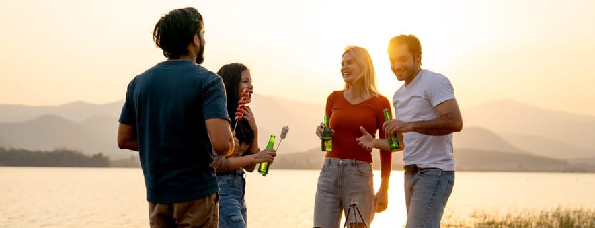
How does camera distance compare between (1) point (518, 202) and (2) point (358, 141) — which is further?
(1) point (518, 202)

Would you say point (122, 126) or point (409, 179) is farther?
point (409, 179)

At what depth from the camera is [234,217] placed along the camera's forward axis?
5.07 m

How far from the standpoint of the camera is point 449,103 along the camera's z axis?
16.7 feet

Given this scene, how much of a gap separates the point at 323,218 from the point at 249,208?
135ft

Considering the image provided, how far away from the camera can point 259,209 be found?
4597 cm

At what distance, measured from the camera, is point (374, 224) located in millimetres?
30568

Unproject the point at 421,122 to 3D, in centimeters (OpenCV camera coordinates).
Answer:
(97, 6, 509)

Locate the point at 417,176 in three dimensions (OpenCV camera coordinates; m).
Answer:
(0.99, 0.52, 5.36)

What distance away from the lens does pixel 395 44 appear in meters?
5.46

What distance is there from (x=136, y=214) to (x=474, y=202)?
28.1 metres

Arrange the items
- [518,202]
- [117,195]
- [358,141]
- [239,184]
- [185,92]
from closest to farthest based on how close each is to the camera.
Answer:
[185,92] → [239,184] → [358,141] → [518,202] → [117,195]

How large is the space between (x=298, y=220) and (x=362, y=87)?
31114mm

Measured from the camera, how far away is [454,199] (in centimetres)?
5780

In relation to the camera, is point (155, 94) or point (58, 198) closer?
point (155, 94)

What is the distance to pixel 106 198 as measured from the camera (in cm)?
6073

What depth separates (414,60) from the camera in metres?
5.52

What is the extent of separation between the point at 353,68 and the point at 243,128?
1445 mm

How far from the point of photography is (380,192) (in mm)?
6221

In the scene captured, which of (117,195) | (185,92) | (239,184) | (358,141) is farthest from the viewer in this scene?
(117,195)

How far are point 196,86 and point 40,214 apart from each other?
1761 inches

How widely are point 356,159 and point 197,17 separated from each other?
283cm

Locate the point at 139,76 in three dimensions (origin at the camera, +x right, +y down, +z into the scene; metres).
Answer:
(-0.92, -0.22, 3.77)
